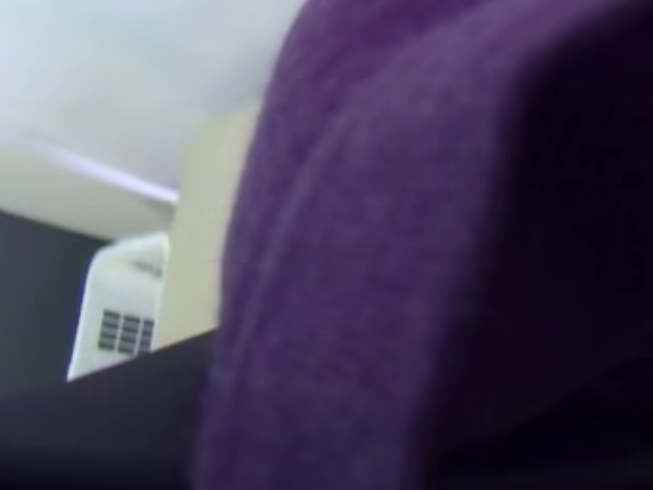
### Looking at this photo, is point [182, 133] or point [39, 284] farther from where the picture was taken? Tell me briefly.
Looks like point [39, 284].

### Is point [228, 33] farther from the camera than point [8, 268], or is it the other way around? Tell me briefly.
point [8, 268]

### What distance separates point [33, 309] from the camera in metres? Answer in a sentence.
It's about 1.65 m away.

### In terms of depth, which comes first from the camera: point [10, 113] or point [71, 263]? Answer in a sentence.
Point [10, 113] sits closer.

